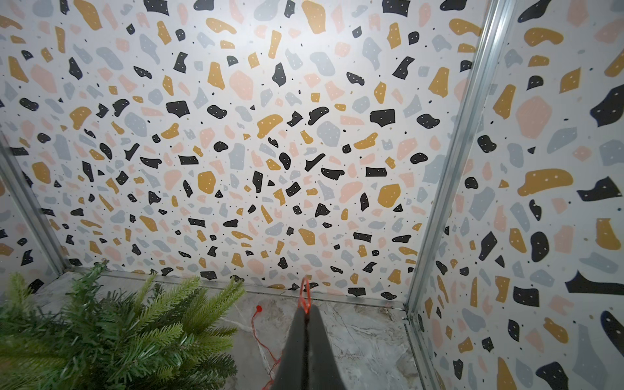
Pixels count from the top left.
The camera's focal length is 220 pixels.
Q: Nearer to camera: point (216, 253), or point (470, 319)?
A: point (470, 319)
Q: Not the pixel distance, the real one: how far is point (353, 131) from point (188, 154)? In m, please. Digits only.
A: 0.44
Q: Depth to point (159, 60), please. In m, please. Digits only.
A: 0.51
